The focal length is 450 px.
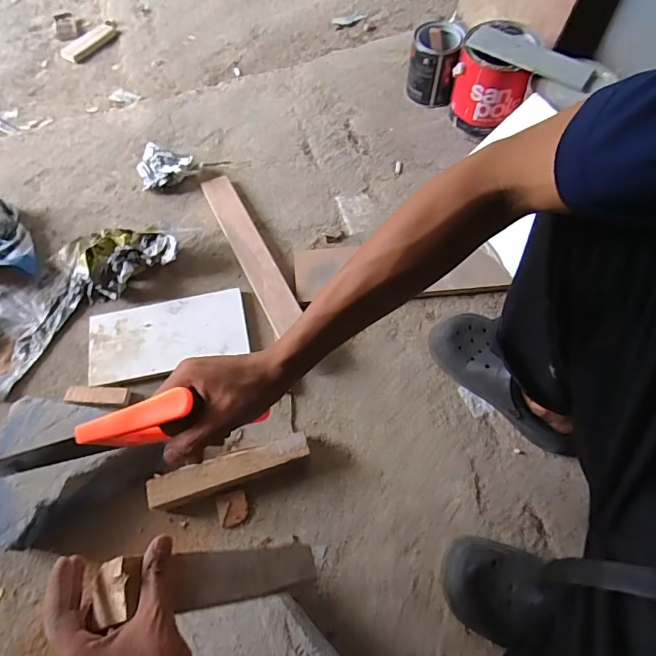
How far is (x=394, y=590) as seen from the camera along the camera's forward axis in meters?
0.615

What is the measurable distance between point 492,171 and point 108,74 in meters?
1.199

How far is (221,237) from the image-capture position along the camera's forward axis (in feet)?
2.919

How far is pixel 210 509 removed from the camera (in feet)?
2.170

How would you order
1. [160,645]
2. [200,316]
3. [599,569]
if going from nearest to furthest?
[160,645] → [599,569] → [200,316]

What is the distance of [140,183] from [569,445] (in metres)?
0.931

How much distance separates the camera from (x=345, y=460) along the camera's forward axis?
2.292ft

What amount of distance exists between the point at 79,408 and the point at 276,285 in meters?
0.366

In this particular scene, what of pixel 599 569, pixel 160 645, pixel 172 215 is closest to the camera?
pixel 160 645

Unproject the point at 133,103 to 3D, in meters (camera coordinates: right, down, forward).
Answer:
(-0.465, -0.537, 1.083)

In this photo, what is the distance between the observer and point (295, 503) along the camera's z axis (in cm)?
66.4

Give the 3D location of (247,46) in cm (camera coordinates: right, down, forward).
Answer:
(-21.3, -74.2, 119.9)

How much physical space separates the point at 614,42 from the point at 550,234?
2.923ft

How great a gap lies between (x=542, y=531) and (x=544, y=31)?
3.250 ft

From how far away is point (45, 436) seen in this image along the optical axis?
64.4cm

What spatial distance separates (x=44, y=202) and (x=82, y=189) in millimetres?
77

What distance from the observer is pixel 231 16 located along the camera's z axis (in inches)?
49.76

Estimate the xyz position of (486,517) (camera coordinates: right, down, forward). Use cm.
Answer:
(23.3, 27.9, 65.6)

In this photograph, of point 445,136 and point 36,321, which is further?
point 445,136

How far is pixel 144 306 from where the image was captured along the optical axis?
2.650ft

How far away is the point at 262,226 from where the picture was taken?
0.897 m

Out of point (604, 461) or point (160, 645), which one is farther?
point (604, 461)

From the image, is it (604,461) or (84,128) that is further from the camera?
(84,128)
